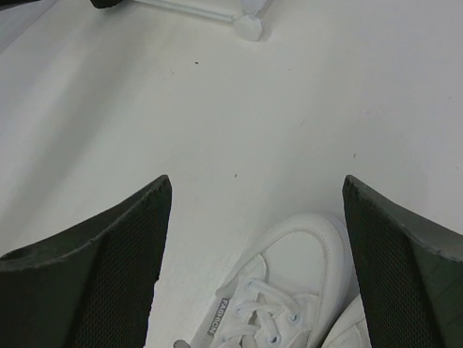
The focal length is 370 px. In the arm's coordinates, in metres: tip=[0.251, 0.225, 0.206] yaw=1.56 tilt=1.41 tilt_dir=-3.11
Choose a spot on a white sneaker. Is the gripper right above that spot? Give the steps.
White sneaker: at (277, 304)
Spot straight below the gripper: (314, 260)
Error right in the picture ≈ -0.026 m
Error up in the picture ≈ -0.029 m
Picture right, in the arm's axes = (cos(yaw), sin(yaw)) = (cos(1.56), sin(1.56)) = (0.011, 1.000)
Picture up, in the arm's axes = (-sin(yaw), cos(yaw)) = (-1.000, 0.011)
Move = error right × picture right + error up × picture up = -0.026 × (0.011, 1.000) + (-0.029) × (-1.000, 0.011) = (0.029, -0.026) m
Target = tip + move = (0.251, 0.225) + (0.029, -0.026) = (0.280, 0.199) m
Length of the move = √(0.029² + (-0.026)²) = 0.039 m
Lined up (within 0.02 m)? 0.039 ≥ 0.02, so no
